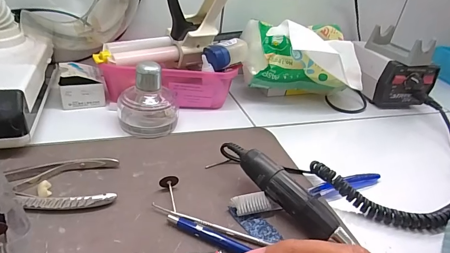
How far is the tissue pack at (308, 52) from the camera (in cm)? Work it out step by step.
Endpoints: (242, 62), (361, 72)
Real size: about 19.7 cm
Apparent size = sqrt((361 - 242)^2 + (72 - 62)^2) = 119 px
Focal length: about 310 px
Depth = focal length * real size / apparent size = 310 * 19.7 / 119 = 51.3 cm
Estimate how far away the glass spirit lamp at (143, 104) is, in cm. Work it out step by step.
Endpoints: (147, 61), (147, 138)
Real size: about 9.6 cm
Apparent size = 138 - 61 = 77 px
Depth = focal length * real size / apparent size = 310 * 9.6 / 77 = 38.6 cm
